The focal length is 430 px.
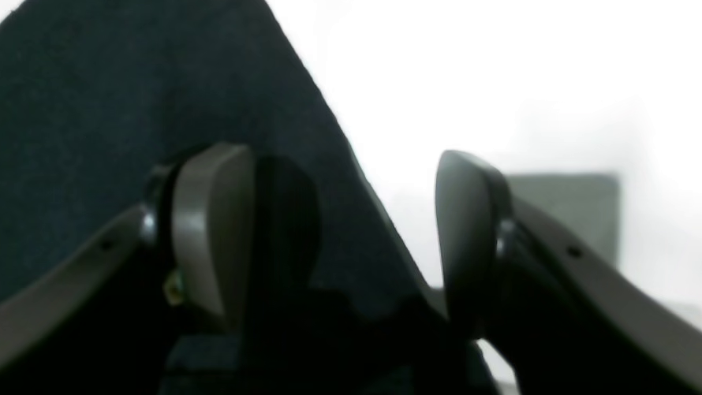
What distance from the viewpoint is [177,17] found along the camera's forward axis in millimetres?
157

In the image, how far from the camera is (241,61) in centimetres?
15.4

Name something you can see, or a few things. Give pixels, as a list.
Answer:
- black cloth [95, 91]
- grey box [567, 210]

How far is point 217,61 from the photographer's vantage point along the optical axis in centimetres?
15.6

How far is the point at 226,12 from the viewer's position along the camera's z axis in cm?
15.5

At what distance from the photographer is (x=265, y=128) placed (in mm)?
154
